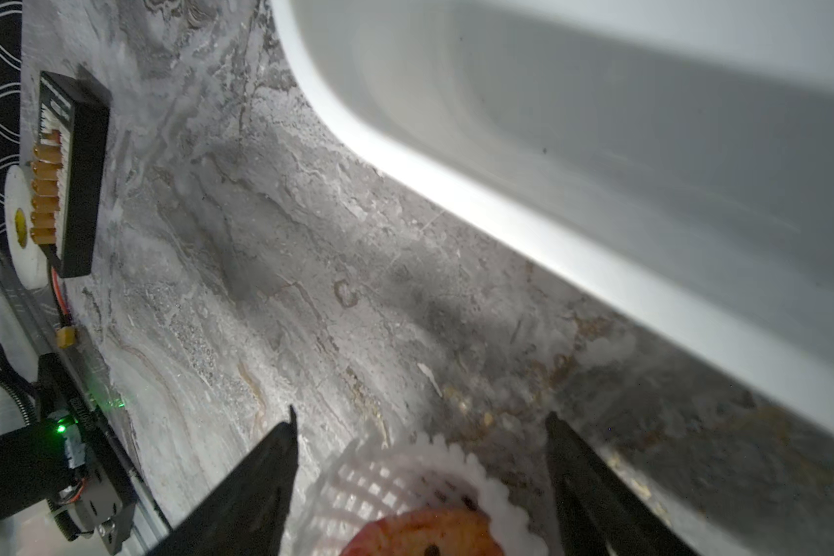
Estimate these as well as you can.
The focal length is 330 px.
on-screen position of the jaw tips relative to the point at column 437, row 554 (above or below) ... Above
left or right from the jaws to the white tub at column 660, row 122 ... Right
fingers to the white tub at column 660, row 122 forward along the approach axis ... 1.3 inches
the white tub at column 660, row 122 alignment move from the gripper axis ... 2.5 inches right and 3.1 inches up
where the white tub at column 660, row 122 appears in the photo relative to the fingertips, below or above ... Above
